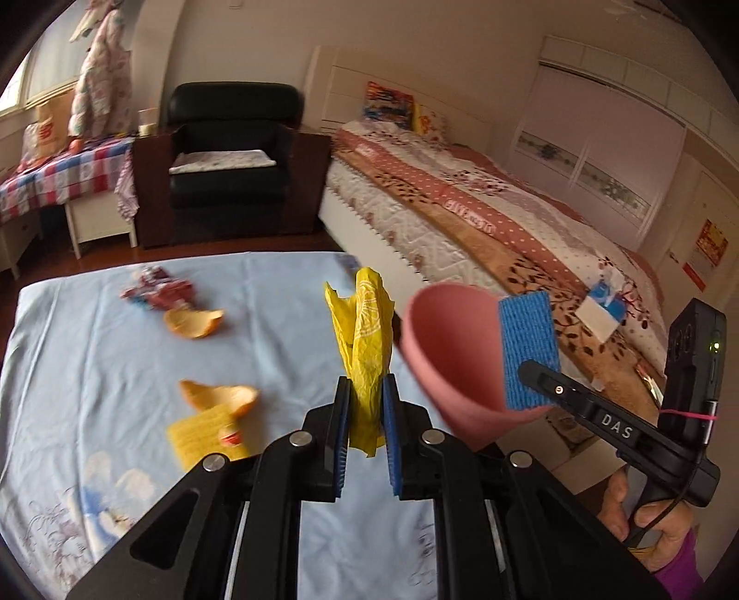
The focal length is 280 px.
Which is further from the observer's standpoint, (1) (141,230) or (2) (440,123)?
(2) (440,123)

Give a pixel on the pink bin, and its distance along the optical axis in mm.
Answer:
(450, 351), 464 mm

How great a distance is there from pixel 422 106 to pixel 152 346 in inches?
87.09

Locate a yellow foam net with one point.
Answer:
(203,436)

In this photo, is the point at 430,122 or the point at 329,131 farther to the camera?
the point at 430,122

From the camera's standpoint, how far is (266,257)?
370 mm

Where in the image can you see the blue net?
[529, 351]

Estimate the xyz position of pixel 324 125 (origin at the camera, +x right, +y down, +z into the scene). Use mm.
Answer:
(-280, -1217, 1539)

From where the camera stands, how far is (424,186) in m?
0.85

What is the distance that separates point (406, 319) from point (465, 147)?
224.9 cm

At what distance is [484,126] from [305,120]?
172.0 cm

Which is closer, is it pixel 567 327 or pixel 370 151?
pixel 567 327

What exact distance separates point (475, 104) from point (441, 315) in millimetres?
2548

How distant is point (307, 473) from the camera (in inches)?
2.64

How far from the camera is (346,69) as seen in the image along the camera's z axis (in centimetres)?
132.0

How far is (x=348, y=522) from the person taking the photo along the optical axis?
172 mm

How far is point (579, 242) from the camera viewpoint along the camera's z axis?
606 mm

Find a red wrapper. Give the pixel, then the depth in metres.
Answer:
[157, 291], 0.233 metres

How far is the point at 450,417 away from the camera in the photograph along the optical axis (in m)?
0.27

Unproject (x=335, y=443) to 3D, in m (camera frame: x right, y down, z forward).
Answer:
(-0.009, 0.037, 0.075)

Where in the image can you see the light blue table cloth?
[115, 369]

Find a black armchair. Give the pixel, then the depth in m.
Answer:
(231, 187), 1.042 m

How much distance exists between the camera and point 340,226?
1.26 meters
